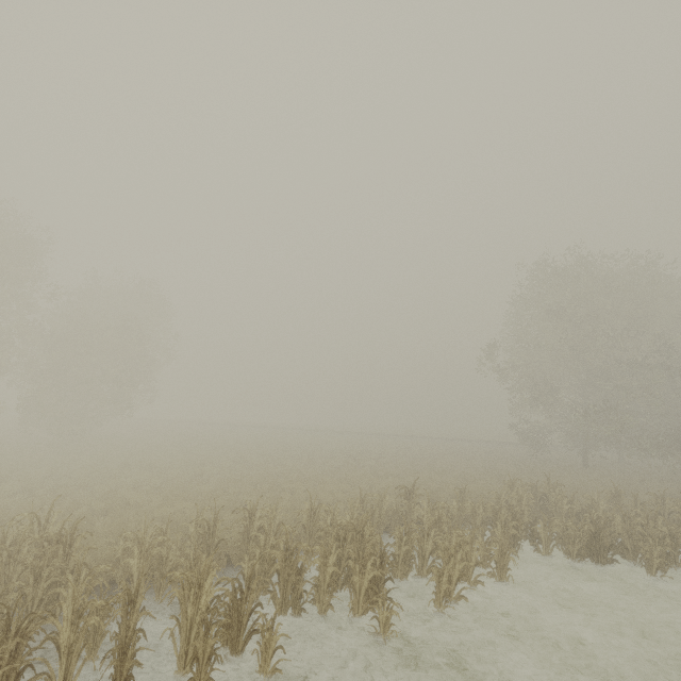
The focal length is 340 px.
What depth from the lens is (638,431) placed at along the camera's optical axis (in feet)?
91.6

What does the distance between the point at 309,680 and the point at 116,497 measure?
10.7 m

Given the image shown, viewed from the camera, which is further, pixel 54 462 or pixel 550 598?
pixel 54 462

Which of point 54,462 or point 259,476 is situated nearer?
point 259,476

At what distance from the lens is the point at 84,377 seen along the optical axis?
2711 centimetres

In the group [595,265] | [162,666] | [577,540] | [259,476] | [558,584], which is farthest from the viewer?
[595,265]

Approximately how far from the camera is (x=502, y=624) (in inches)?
335

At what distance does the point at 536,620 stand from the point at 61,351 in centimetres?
3217

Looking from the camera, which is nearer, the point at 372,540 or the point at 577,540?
the point at 372,540

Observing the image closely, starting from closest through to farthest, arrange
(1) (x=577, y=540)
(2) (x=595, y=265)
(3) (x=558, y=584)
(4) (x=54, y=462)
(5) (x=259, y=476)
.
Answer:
1. (3) (x=558, y=584)
2. (1) (x=577, y=540)
3. (5) (x=259, y=476)
4. (4) (x=54, y=462)
5. (2) (x=595, y=265)

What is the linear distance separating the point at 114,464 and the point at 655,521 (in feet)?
85.1

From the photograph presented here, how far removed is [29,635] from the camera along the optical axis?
524cm

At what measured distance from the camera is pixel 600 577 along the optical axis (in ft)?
36.3

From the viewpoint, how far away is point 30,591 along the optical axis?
6.54 metres

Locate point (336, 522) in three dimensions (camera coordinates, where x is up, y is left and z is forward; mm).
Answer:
(-4999, 102, 9328)

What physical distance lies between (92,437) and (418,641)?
106 feet

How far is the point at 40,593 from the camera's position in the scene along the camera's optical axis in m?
6.59

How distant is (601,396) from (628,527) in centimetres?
1999

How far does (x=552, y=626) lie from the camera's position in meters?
8.60

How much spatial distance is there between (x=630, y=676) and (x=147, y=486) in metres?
17.6

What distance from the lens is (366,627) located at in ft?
25.9

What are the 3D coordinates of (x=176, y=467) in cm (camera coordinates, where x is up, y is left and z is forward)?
(-773, 1000, 2070)
